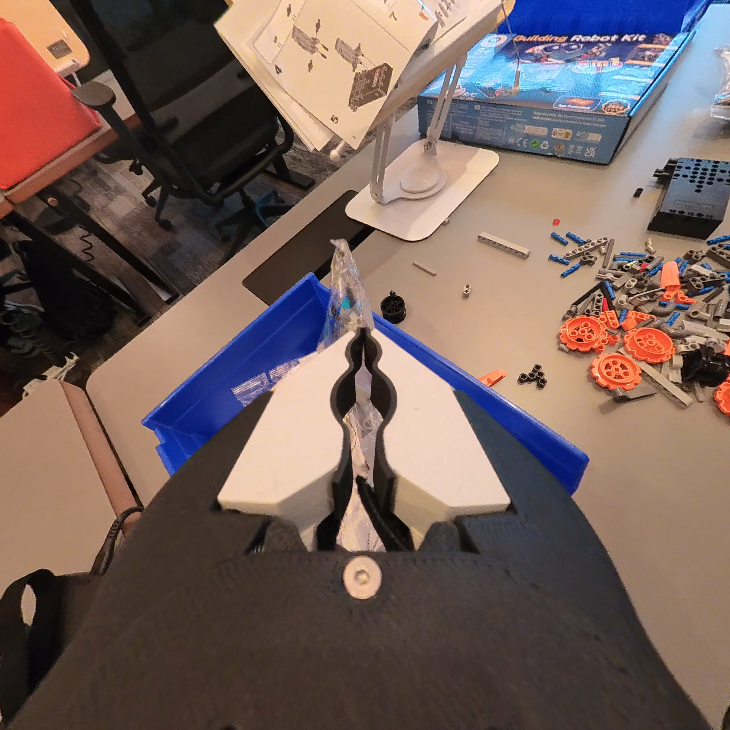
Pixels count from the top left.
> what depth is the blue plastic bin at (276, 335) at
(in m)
Approx. 0.326 m.
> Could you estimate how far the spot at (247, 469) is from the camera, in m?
Approx. 0.071 m.
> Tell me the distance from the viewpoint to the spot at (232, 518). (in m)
Approx. 0.062 m.
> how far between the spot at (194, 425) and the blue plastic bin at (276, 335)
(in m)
Approx. 0.123 m.
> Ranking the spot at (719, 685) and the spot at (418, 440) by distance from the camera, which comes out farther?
The spot at (719, 685).
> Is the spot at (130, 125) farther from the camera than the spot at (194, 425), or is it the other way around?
The spot at (130, 125).
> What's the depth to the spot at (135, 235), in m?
Approx. 2.070 m.
